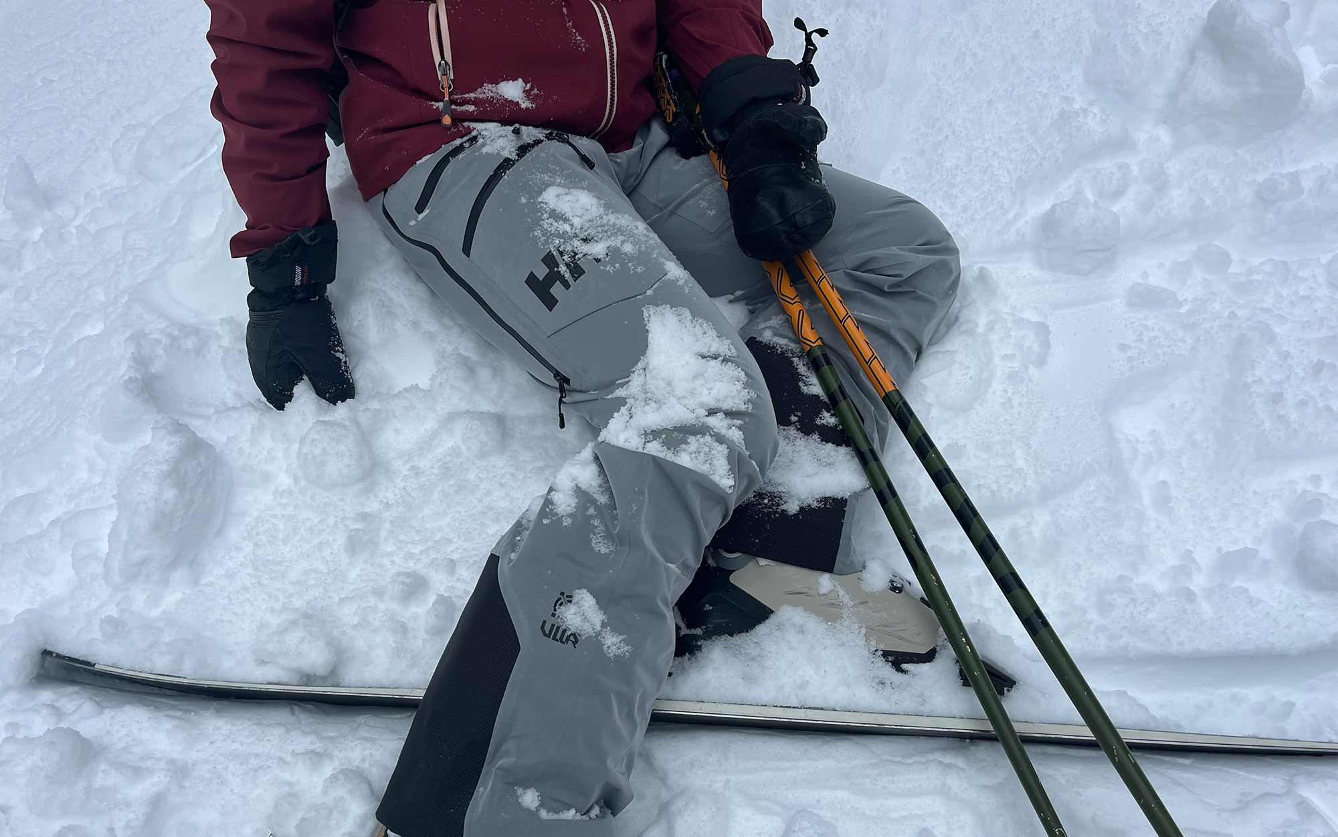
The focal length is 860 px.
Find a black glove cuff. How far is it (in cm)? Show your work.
Pixel: (745, 89)
Endpoints: (701, 109), (797, 67)
Size in the image = √((797 − 701)² + (109 − 67)²) = 105 px
True size ≈ 12.1 cm
Distance = focal length × true size ÷ size in the image = 860 × 12.1 ÷ 105 = 99.1 cm
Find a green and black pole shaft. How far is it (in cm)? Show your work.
Pixel: (957, 501)
Endpoints: (662, 60), (1177, 835)
Size in the image = √((1177 − 662)² + (835 − 60)²) = 931 px
True size ≈ 87.9 cm
Distance = focal length × true size ÷ size in the image = 860 × 87.9 ÷ 931 = 81.2 cm
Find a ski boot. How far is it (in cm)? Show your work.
Pixel: (813, 592)
Endpoints: (688, 587), (1014, 680)
Size in the image = √((1014 − 688)² + (680 − 587)²) = 339 px
True size ≈ 33.5 cm
Distance = focal length × true size ÷ size in the image = 860 × 33.5 ÷ 339 = 85.0 cm
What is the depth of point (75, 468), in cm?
96.2
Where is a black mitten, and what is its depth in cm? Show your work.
Pixel: (769, 154)
Endpoints: (745, 55), (791, 255)
Size in the image = √((791 − 745)² + (255 − 55)²) = 205 px
True size ≈ 22.9 cm
Distance = focal length × true size ÷ size in the image = 860 × 22.9 ÷ 205 = 96.1 cm
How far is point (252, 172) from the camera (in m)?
0.89
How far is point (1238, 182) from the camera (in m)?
1.11
